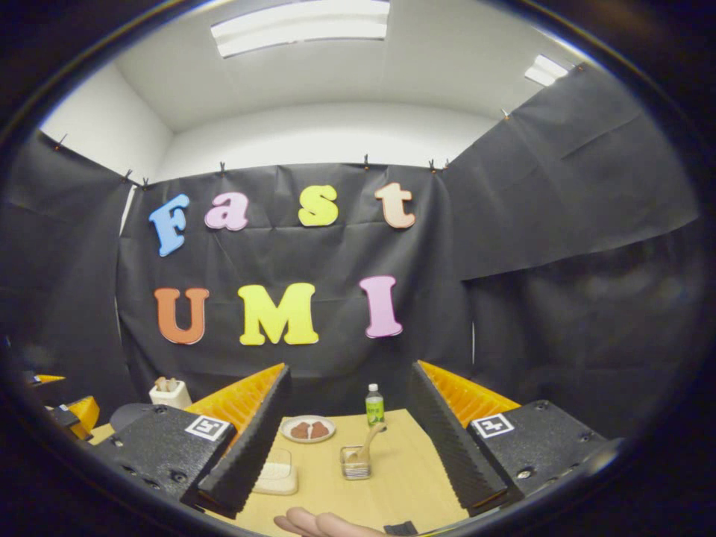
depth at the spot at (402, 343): 106.7 cm
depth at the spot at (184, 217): 104.0 cm
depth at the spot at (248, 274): 105.5 cm
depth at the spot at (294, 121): 193.5 cm
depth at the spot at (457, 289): 115.0 cm
